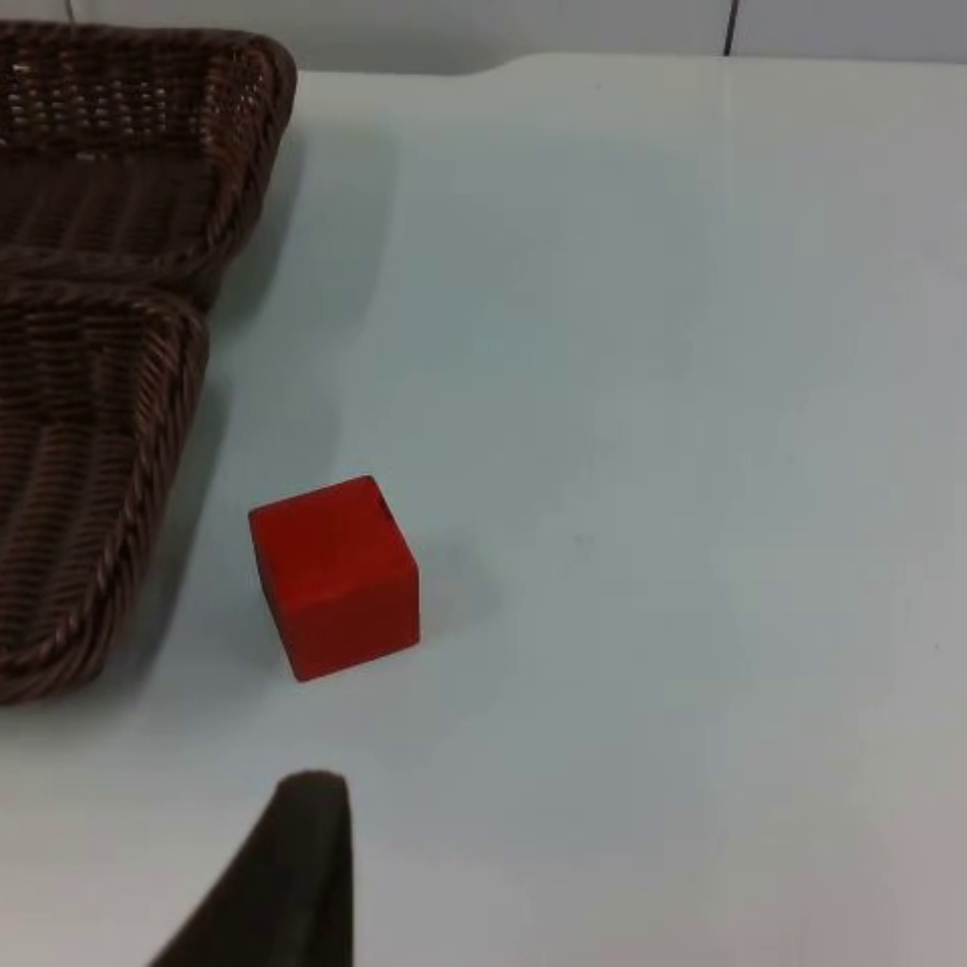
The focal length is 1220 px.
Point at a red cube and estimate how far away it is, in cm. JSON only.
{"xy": [337, 577], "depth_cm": 42.8}
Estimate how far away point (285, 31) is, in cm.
75.0
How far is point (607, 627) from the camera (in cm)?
46.8
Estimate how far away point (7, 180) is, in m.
0.647
